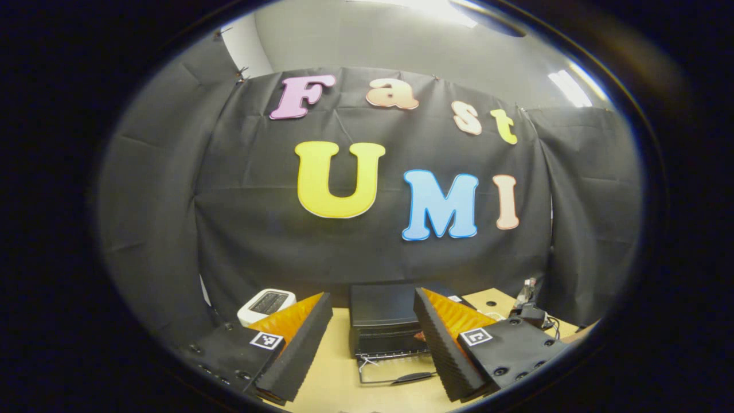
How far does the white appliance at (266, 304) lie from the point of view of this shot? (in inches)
16.5 inches
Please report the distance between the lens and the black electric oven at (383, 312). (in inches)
15.8 inches
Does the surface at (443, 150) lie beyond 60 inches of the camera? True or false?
false
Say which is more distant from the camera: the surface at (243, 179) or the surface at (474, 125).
the surface at (474, 125)
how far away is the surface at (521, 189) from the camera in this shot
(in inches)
29.8 inches
